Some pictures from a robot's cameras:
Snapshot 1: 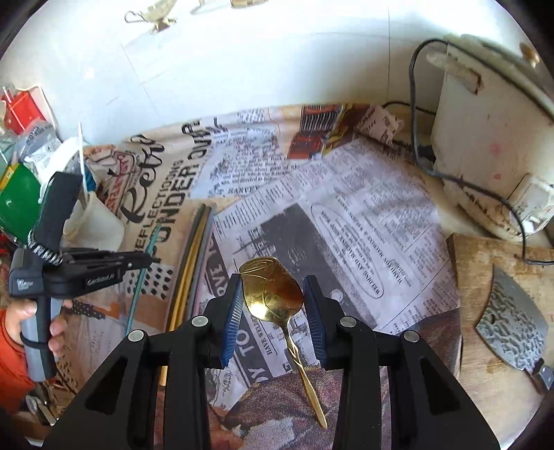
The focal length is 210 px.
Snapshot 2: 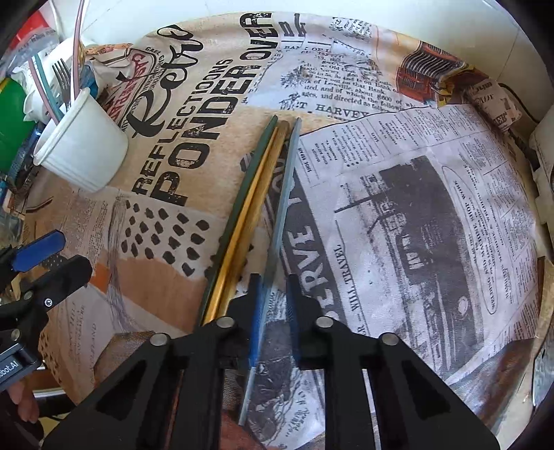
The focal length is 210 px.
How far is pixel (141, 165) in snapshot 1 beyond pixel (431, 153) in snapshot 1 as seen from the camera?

18.4 cm

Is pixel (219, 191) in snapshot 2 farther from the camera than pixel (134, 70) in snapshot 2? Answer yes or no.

no

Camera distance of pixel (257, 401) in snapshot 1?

15.4 cm

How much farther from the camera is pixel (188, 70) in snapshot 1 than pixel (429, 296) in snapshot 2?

16.3 cm

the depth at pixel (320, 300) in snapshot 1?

9.2 cm

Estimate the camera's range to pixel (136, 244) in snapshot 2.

14.9 cm

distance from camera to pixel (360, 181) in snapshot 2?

13.7 cm

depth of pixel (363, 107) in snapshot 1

27.6 cm

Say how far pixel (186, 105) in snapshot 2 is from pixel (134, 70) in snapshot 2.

25.1 cm

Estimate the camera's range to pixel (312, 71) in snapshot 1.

26.1 cm

